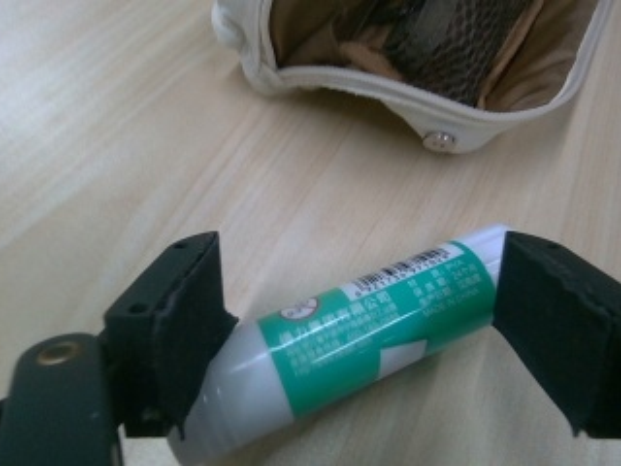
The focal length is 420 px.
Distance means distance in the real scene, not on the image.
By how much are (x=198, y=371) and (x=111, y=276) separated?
6.8cm

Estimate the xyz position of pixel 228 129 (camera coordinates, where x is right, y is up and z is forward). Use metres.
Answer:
(-0.032, 0.040, 0.162)

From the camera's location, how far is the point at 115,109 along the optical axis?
0.17m

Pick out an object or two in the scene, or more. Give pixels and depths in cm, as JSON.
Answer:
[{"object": "metal snap", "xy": [439, 142], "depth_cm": 13.8}, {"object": "tube", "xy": [361, 331], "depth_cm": 10.2}]

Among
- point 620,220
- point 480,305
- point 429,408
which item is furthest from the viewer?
point 620,220

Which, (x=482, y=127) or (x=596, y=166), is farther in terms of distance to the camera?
(x=596, y=166)

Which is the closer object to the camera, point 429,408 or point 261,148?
point 429,408

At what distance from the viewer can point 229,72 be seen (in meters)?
0.18

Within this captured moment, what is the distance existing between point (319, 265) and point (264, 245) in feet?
0.06

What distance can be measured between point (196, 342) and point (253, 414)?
0.02 meters

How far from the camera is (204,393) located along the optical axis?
0.263ft

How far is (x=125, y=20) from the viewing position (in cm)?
19.4

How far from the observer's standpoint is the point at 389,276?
111 mm

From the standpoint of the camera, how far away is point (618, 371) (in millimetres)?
64

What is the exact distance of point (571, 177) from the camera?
15.4 cm

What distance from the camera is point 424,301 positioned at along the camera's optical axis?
4.18 inches

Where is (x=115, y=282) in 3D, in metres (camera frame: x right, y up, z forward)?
(-0.060, -0.015, 0.130)

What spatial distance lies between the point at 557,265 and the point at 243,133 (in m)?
0.12
